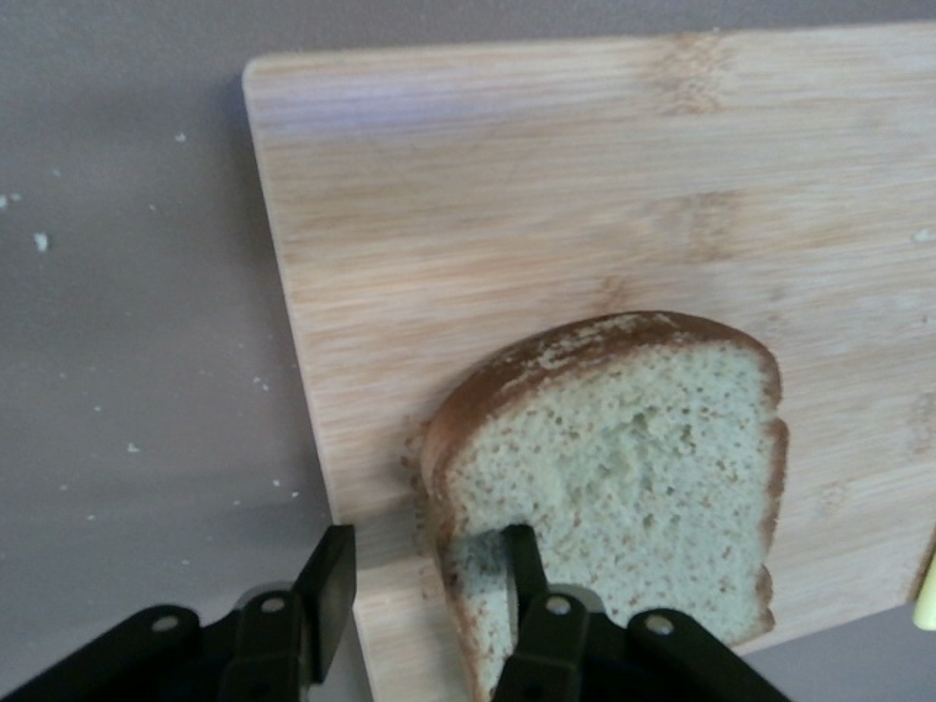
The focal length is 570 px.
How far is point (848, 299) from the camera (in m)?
0.172
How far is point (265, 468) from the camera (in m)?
0.160
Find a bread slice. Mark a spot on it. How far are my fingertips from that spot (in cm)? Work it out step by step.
Where the fingertips would meet: pixel (434, 559), depth ≈ 16.4 cm
Bread slice: pixel (625, 435), depth ≈ 14.7 cm
Ahead = object depth - fingertip depth = 14.7 - 16.4 = -1.7 cm
Right of the fingertips ≈ 5.1 cm
Down from the fingertips ≈ -3.9 cm
Distance = √(ahead² + right² + down²) = √((-1.7)² + 5.1² + (-3.9)²) = 6.6 cm
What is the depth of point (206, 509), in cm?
16.1
